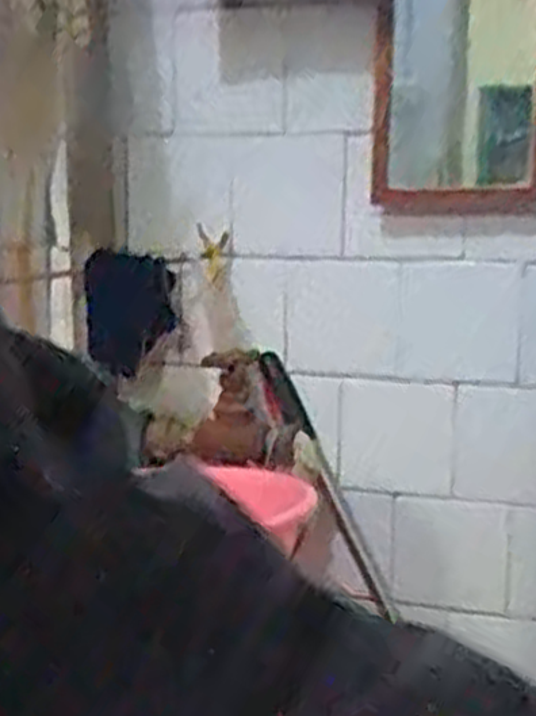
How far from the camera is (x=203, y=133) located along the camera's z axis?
1582 millimetres

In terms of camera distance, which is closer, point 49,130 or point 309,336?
point 49,130

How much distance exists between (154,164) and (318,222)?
29.0 cm

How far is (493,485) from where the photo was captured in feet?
5.179

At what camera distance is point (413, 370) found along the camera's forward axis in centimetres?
151.2

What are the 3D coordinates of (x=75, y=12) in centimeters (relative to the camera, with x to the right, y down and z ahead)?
(-23.3, -41.1, 132.0)

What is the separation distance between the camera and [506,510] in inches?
59.00

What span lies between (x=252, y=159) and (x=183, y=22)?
212mm

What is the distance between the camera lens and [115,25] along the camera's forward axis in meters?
1.625

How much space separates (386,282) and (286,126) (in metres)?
0.269

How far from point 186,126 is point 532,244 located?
0.544 m

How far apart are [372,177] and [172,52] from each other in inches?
14.58

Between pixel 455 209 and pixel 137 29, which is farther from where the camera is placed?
pixel 137 29

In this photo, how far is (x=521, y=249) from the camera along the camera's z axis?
1363 mm

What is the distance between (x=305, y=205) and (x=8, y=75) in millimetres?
434

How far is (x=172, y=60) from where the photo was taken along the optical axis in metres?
1.593

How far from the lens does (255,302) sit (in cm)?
152.4

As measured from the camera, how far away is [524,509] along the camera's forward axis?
149.4cm

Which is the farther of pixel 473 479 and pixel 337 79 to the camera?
pixel 473 479

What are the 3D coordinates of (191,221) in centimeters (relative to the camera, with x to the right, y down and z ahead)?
(-11.3, -19.6, 157.3)

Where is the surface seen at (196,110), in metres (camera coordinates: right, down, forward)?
(-0.105, -0.357, 1.594)
